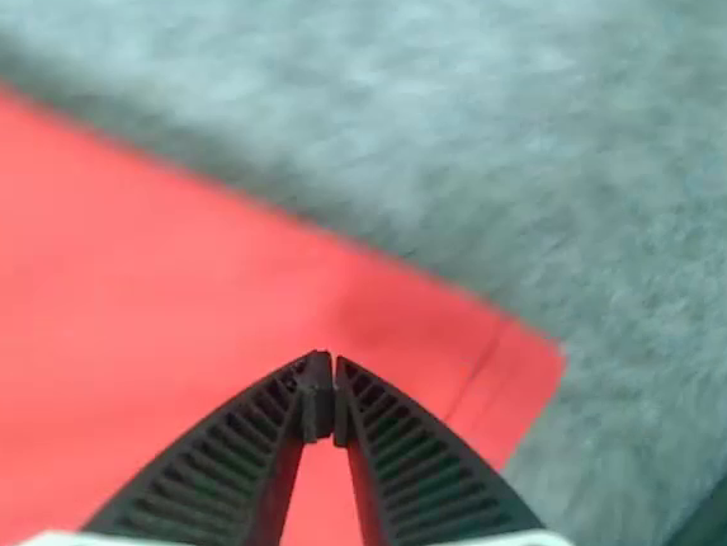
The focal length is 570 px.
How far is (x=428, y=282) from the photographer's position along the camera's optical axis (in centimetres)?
15.4

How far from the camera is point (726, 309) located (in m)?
0.16

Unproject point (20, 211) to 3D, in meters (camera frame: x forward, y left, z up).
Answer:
(0.140, 0.083, 0.015)

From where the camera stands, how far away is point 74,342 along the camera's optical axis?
0.15 meters

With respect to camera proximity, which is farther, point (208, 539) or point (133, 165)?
point (133, 165)

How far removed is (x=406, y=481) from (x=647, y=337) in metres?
0.10

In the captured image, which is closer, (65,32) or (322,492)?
(65,32)

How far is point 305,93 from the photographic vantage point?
0.465ft

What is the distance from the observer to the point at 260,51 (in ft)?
0.46

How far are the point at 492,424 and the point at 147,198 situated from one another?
0.11m

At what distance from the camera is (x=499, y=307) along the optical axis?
0.16m

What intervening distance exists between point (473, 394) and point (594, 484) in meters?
0.05

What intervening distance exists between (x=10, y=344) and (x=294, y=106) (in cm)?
9.5

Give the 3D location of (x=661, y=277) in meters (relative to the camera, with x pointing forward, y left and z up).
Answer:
(0.156, -0.082, -0.001)

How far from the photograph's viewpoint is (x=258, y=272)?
0.478 feet

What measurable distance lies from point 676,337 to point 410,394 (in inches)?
3.03

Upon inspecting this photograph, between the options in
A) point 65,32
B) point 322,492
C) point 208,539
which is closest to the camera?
point 208,539

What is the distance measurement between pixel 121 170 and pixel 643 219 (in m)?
0.13

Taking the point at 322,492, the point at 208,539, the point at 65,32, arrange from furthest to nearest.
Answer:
1. the point at 322,492
2. the point at 65,32
3. the point at 208,539

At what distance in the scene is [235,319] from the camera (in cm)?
14.8

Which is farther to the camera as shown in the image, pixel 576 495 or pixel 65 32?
pixel 576 495

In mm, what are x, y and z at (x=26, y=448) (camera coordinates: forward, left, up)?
(154, 90, -47)

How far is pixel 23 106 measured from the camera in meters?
0.14
